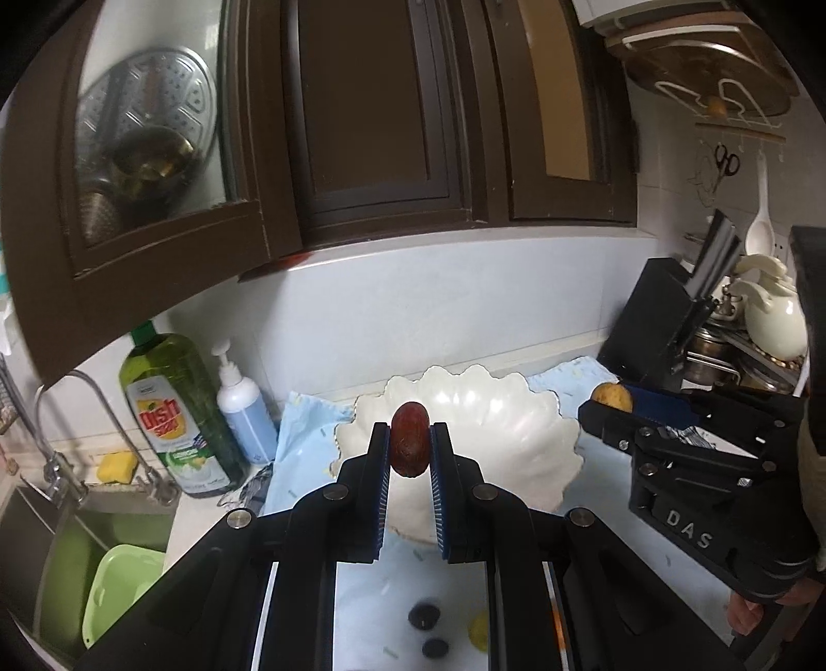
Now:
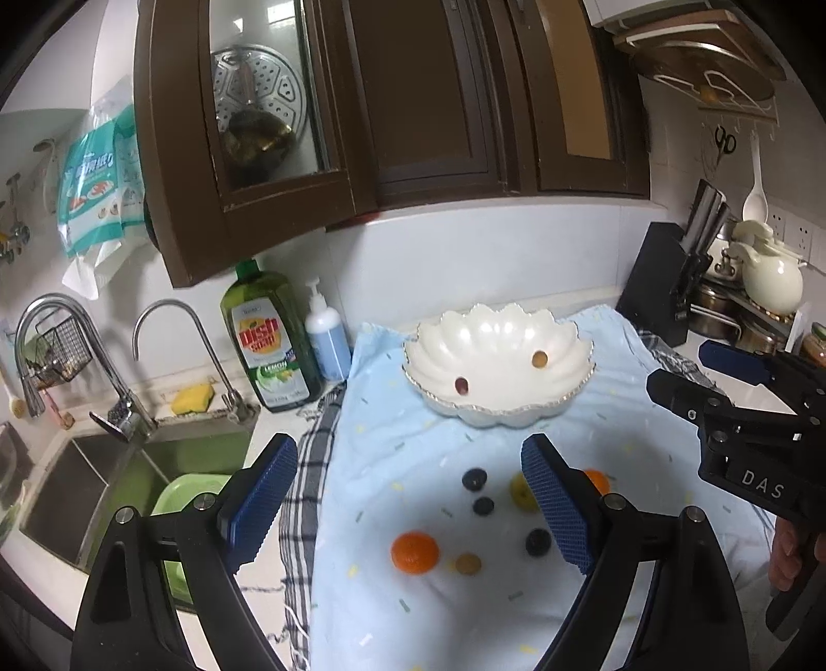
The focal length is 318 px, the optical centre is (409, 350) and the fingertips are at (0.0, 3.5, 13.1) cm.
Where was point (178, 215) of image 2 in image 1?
[20, 293]
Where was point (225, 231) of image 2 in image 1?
[77, 305]
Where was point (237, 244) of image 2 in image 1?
[97, 321]
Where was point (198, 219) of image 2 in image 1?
[43, 295]
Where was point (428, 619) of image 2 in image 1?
out of view
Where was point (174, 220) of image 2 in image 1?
[15, 295]
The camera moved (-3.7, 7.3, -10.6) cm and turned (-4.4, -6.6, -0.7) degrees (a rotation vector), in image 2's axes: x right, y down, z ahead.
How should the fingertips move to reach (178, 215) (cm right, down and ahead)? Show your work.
In image 1: (20, 293)
Lens distortion: too large to triangulate
Depth: about 20.9 cm
Right of the camera: about -20.6 cm
Down from the camera: about -12.1 cm
Offset = (right, down, depth) - fingertips = (-20.6, -12.1, 20.9) - (0.0, 3.5, 13.1) = (-20.6, -15.6, 7.8) cm
Would closing now pinch that exact spot? no
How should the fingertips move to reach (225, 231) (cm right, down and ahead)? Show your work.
In image 1: (77, 305)
Lens distortion: too large to triangulate
Depth: about 25.9 cm
Right of the camera: about -18.1 cm
Down from the camera: about -11.8 cm
Offset = (right, down, depth) - fingertips = (-18.1, -11.8, 25.9) - (0.0, 3.5, 13.1) = (-18.1, -15.3, 12.8) cm
Would closing now pinch that exact spot? no
